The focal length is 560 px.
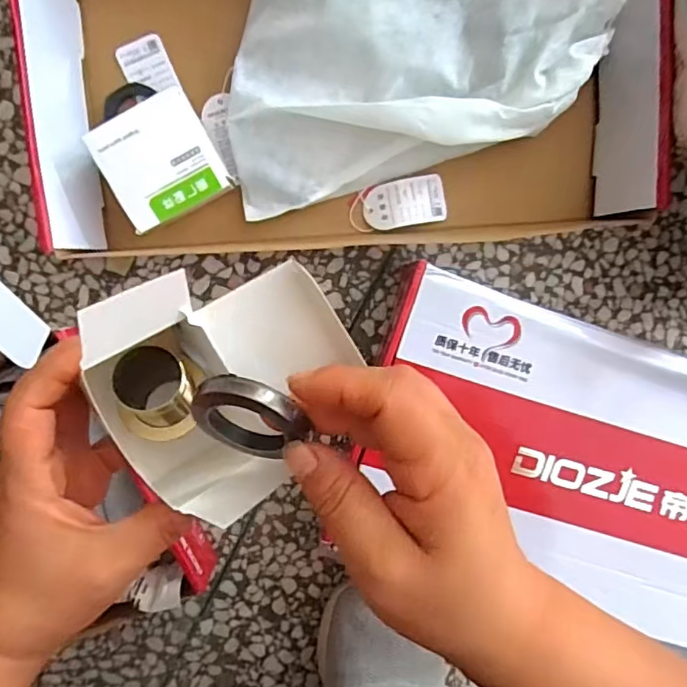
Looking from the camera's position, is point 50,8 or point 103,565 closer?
point 103,565

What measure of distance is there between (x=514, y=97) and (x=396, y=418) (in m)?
0.298

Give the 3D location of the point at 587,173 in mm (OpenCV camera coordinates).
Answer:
(190, -132, 437)

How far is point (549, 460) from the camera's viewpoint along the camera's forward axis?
40.4 centimetres

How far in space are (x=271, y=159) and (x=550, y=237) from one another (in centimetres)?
22.9

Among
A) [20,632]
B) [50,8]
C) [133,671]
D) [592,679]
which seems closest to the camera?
[592,679]

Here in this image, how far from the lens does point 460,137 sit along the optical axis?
15.11 inches

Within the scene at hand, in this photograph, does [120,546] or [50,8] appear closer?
[120,546]

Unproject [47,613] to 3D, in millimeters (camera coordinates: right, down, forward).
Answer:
(-122, 111, 230)

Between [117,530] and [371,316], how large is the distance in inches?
10.40

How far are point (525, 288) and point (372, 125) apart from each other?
0.179 metres

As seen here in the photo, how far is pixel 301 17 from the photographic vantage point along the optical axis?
382 millimetres

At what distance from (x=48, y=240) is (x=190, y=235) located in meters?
0.098

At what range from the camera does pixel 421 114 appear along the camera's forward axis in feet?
1.231

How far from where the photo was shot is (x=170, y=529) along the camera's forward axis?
0.824ft

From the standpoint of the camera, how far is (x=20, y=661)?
23.7 cm

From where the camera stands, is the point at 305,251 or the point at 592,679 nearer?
the point at 592,679

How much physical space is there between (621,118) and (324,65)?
0.220 metres

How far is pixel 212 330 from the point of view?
245 millimetres

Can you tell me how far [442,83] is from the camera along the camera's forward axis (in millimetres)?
399

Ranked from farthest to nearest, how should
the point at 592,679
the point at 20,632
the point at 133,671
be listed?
1. the point at 133,671
2. the point at 20,632
3. the point at 592,679

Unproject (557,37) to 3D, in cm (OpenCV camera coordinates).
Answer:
(14.5, -20.6, 37.7)

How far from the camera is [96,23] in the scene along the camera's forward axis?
0.416m
